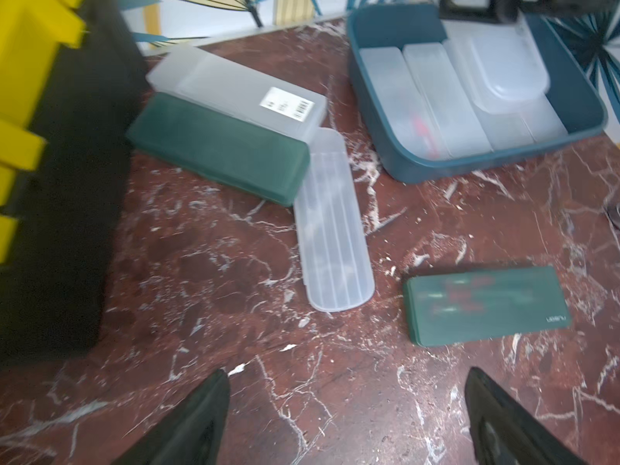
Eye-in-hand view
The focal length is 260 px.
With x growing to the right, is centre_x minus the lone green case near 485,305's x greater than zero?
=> no
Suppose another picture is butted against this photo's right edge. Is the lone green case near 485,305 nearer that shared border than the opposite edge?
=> yes
